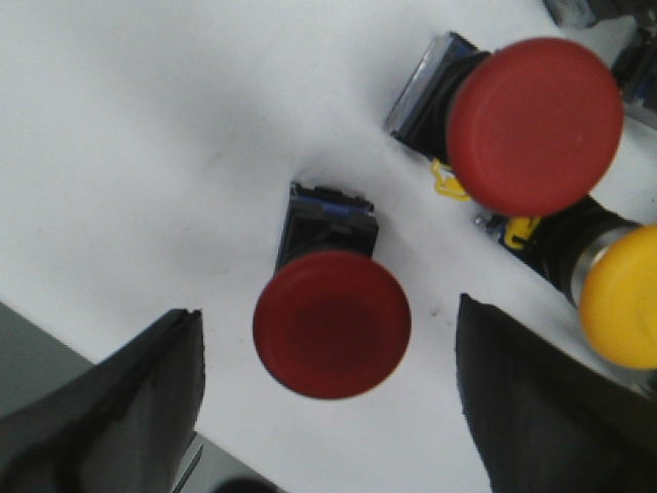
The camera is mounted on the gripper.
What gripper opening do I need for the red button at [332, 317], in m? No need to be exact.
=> Around 0.04m, I'd say.
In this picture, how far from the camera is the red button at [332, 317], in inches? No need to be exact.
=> Its depth is about 5in.
